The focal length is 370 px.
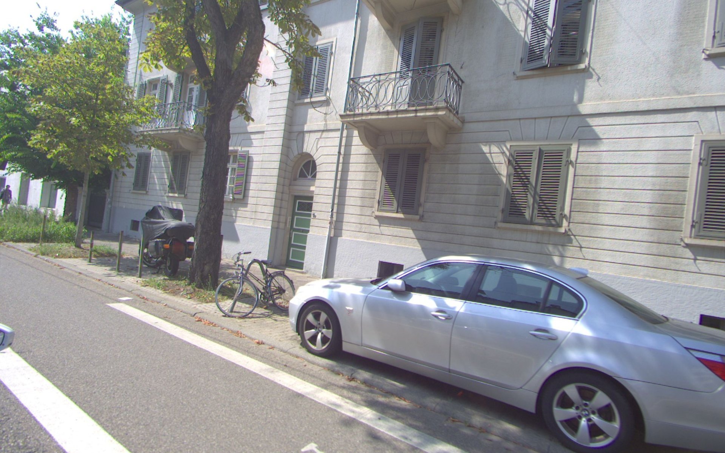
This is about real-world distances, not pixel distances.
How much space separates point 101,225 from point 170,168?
24.7ft

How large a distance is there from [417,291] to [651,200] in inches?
227

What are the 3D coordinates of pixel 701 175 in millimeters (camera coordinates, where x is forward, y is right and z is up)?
(6680, 6045, 1059)

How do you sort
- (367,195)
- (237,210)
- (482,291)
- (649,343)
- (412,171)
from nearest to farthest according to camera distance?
(649,343), (482,291), (412,171), (367,195), (237,210)

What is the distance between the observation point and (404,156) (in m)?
9.93

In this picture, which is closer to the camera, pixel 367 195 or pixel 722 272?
pixel 722 272

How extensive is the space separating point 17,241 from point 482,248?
1379 centimetres

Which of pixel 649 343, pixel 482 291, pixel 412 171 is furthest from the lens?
pixel 412 171

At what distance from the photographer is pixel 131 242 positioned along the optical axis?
605 inches

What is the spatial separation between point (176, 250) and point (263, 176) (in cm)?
497

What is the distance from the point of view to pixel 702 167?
6.70 m

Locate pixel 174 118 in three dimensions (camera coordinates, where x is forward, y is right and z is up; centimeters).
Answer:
(1581, -806, 482)

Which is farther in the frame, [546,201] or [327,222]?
[327,222]

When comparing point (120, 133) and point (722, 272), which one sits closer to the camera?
point (722, 272)

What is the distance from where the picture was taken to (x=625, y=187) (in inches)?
286

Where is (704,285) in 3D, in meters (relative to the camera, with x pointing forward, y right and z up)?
(6.59, 6.01, -0.83)

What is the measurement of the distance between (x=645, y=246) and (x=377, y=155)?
6.45 meters

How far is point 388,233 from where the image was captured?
10.1m

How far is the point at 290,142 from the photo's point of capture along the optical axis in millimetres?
12360

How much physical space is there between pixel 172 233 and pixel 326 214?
4.52 m

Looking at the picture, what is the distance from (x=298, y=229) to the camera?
12.4 meters

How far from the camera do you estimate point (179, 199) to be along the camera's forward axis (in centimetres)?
1519

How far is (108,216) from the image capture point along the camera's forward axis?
1784 cm
